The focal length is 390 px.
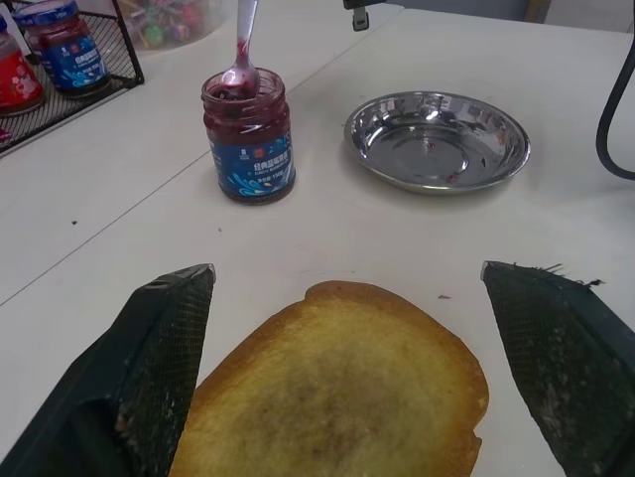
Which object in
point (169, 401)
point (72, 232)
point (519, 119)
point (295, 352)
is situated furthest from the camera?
point (519, 119)

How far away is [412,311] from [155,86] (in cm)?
40.0

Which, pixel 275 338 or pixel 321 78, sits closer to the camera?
pixel 275 338

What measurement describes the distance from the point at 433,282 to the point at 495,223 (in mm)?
73

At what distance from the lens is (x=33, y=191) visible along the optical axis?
1.029 feet

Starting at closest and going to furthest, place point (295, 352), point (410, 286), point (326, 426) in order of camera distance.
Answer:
point (326, 426) < point (295, 352) < point (410, 286)

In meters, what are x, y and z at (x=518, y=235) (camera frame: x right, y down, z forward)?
(0.133, -0.006, 0.257)

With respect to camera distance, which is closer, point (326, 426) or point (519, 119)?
point (326, 426)

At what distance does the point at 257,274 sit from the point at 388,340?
0.09 m

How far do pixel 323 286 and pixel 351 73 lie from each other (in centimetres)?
32.6

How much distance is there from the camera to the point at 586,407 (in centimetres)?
6.4

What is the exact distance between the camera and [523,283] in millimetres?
84

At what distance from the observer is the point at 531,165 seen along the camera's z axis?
311 millimetres

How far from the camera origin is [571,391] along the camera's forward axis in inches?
2.66

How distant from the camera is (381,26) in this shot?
0.56 m

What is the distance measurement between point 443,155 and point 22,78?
41.3 cm

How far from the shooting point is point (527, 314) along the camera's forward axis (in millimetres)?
82

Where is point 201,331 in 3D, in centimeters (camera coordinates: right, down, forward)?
(-2.6, 2.0, 9.1)

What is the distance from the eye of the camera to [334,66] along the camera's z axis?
1.525 ft

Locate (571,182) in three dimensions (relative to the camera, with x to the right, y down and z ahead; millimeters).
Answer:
(194, -47, 294)

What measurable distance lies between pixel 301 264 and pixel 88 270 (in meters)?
0.14

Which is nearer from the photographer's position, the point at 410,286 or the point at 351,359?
the point at 351,359

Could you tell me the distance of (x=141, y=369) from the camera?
0.203ft
